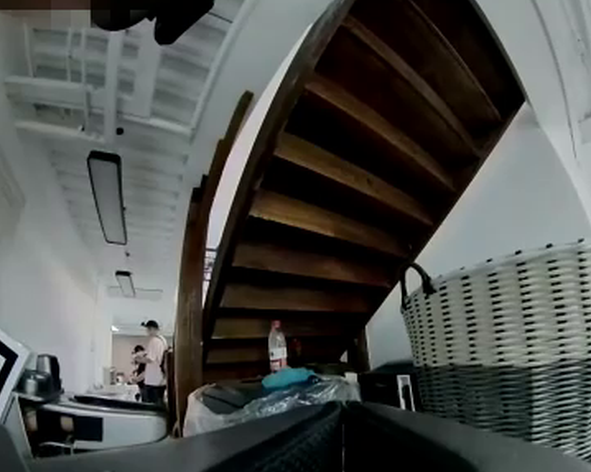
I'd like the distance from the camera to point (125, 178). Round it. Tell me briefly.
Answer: The distance from the camera to point (125, 178) is 7 feet.
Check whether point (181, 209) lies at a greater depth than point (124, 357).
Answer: no
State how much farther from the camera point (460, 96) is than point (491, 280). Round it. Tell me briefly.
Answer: With point (491, 280) set to zero depth, point (460, 96) sits at 3 feet.
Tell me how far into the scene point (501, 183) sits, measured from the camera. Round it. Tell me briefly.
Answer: Point (501, 183) sits 4 feet from the camera.
